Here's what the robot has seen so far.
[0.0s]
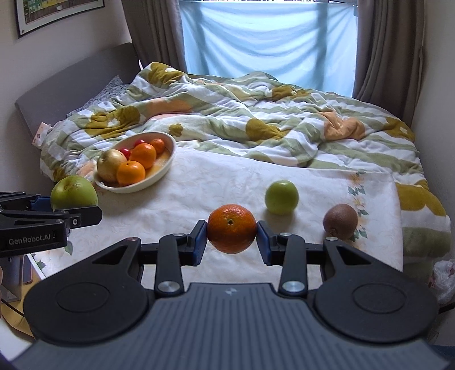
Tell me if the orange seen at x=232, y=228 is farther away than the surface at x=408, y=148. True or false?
False.
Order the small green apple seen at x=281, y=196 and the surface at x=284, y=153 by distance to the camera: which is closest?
The small green apple seen at x=281, y=196.
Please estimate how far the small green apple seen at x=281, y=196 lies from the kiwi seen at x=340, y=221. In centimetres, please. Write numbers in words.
Nine centimetres.
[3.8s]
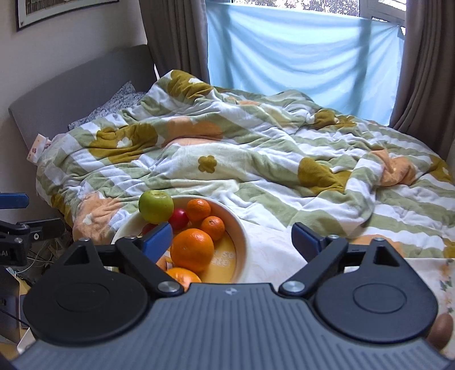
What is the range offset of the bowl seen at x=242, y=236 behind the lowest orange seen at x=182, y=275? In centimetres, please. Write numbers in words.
Six centimetres.
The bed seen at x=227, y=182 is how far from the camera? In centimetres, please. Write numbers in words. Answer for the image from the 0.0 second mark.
Thirty-eight centimetres.
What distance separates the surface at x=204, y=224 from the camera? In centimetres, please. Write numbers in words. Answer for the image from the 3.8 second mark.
Twenty-eight centimetres.
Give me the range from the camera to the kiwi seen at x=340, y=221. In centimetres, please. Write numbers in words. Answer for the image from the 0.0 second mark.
Twenty-six centimetres.
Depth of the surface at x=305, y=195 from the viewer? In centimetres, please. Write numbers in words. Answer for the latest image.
Fifty-nine centimetres.
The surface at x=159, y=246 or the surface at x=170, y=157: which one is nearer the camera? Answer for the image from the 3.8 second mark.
The surface at x=159, y=246.
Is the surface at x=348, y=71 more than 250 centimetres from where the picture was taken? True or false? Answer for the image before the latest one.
False.
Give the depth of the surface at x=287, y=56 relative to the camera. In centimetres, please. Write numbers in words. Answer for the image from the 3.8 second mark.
One hundred fourteen centimetres.
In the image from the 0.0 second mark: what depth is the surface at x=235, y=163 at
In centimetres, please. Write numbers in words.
Forty-two centimetres.
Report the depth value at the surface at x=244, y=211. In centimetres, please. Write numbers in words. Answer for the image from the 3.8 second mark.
Fifty-five centimetres.
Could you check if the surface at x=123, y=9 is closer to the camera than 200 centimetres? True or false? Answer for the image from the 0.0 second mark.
True.
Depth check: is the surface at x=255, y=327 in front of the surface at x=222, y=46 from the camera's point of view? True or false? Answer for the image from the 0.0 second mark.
True.
